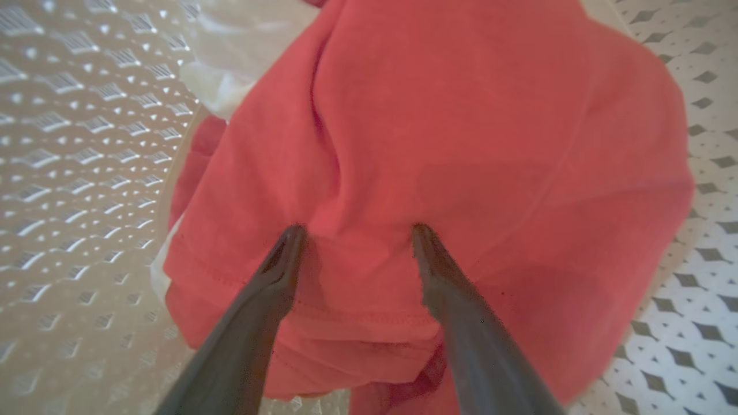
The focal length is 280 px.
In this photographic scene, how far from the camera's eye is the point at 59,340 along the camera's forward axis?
106 mm

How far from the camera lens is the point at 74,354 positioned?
4.34 inches

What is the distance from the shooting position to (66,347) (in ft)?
0.353

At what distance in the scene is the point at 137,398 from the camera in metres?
0.127

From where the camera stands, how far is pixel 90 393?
0.111 metres

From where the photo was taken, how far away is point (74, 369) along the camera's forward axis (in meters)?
0.109

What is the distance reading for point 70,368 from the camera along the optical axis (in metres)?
0.108

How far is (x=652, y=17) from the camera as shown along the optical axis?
0.495 ft

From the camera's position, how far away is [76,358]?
4.36 inches
